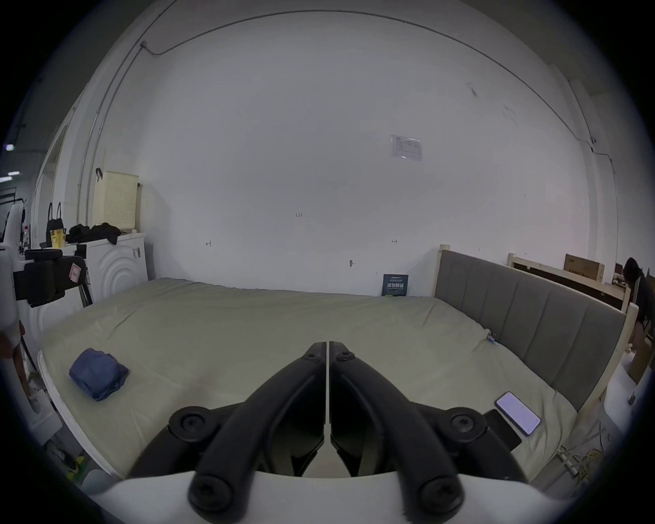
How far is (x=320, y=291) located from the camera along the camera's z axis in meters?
1.214

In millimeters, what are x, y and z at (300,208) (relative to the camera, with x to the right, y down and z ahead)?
(-162, -316, 1111)

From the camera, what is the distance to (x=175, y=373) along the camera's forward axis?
38.0cm

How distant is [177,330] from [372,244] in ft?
3.601

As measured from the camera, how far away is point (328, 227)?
113.4cm

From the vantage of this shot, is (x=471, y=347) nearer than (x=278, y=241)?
Yes

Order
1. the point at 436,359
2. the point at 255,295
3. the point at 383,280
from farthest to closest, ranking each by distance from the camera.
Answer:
the point at 383,280 > the point at 255,295 > the point at 436,359

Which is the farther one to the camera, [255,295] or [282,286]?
[282,286]

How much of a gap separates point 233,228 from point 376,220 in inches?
34.97

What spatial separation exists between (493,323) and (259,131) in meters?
1.593

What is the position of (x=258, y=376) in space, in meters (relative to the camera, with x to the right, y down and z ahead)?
(-0.189, 0.312, 0.451)

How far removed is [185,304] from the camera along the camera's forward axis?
791 mm

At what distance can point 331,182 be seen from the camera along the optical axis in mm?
1076

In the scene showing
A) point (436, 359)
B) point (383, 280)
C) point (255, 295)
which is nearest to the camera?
point (436, 359)

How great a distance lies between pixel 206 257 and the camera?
1.165m

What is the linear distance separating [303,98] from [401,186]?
850mm

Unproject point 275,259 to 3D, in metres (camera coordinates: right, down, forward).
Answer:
(-0.319, -0.019, 1.172)

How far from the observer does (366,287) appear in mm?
1212

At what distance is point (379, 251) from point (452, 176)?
0.744 meters

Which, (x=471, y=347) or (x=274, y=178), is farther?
(x=274, y=178)

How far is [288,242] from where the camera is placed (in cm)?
115.1

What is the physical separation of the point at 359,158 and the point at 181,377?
1297 millimetres

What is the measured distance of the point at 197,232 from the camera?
1.130 m
